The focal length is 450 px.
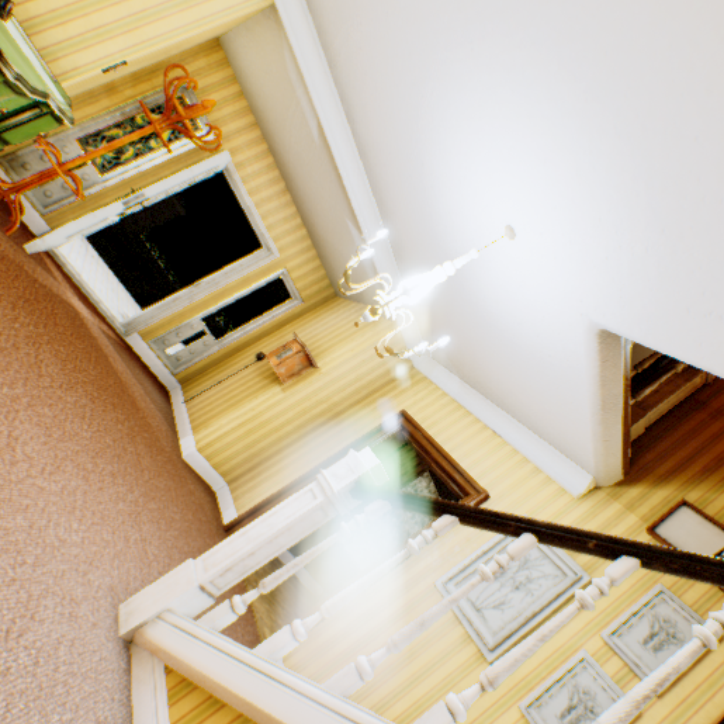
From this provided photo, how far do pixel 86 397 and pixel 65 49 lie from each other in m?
2.57

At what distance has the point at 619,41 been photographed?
1811mm

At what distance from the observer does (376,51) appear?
3418 millimetres

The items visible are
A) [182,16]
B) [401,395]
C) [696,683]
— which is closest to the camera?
[696,683]

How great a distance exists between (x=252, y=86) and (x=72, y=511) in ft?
15.8

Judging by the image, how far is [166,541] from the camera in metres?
3.51

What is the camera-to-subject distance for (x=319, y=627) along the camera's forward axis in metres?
3.75

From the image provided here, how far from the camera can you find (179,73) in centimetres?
535

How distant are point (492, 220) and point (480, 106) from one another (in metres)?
0.72

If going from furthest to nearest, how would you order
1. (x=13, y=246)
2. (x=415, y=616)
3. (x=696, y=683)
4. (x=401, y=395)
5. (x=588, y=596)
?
1. (x=401, y=395)
2. (x=13, y=246)
3. (x=415, y=616)
4. (x=696, y=683)
5. (x=588, y=596)

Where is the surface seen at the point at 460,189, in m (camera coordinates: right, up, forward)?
(0.73, 1.25, 3.34)

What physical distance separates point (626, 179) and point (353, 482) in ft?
6.83

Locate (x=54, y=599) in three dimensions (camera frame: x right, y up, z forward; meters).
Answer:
(-1.39, -1.09, 2.10)

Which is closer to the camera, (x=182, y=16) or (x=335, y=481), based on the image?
(x=335, y=481)

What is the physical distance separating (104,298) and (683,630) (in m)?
7.23

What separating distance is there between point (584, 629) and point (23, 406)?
13.1 ft

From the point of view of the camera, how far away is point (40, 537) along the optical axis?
2.28 meters

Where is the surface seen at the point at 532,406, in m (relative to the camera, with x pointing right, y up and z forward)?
(1.61, -0.44, 4.09)

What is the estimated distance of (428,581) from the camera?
370 centimetres

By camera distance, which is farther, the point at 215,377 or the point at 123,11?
the point at 215,377

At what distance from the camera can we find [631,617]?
2.90 m

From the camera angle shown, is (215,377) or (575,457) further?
(215,377)

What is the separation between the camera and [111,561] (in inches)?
106
